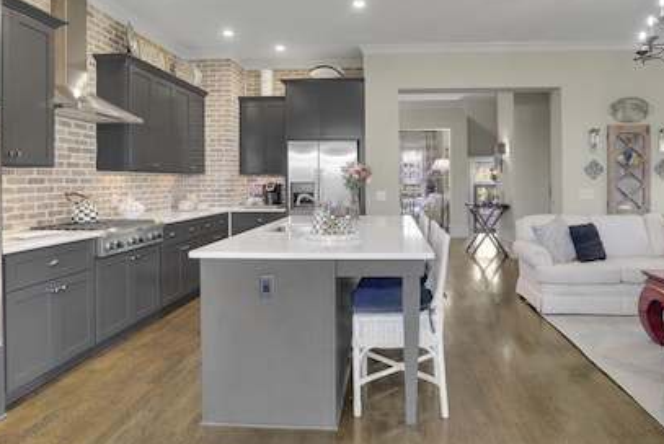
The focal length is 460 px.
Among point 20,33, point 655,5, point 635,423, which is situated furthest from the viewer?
point 655,5

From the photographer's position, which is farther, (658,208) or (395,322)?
(658,208)

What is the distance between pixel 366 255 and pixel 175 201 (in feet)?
14.2

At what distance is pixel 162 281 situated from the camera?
14.5 feet

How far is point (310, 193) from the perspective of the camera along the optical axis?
233 inches

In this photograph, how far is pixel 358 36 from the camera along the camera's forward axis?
5336 millimetres

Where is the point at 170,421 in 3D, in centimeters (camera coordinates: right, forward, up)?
(-85, 265, -106)

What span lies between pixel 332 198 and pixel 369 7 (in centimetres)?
236

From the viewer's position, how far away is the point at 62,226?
3.73m

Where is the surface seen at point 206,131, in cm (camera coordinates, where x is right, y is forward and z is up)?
(-167, 627, 124)

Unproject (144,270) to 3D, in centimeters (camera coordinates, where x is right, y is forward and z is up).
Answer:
(-158, 412, -39)

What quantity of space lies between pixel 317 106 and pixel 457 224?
5.40m

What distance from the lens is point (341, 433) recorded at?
2428 mm

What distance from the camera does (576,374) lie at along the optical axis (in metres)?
2.99

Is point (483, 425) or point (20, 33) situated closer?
point (483, 425)

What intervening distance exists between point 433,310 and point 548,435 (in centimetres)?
82

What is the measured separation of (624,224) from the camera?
4649 millimetres

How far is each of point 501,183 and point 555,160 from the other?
109 inches

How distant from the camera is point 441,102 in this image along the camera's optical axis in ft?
32.3

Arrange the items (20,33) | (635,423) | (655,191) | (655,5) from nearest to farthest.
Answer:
(635,423) < (20,33) < (655,5) < (655,191)

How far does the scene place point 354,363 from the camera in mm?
2543

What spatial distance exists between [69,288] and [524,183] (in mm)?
6494

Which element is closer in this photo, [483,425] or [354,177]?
[483,425]
